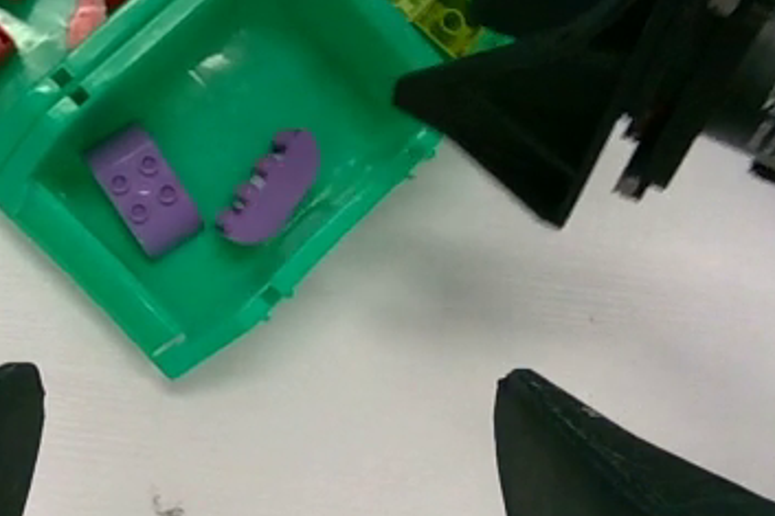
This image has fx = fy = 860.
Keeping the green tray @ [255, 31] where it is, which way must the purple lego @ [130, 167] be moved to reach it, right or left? right
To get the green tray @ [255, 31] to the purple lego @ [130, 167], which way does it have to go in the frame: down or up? down
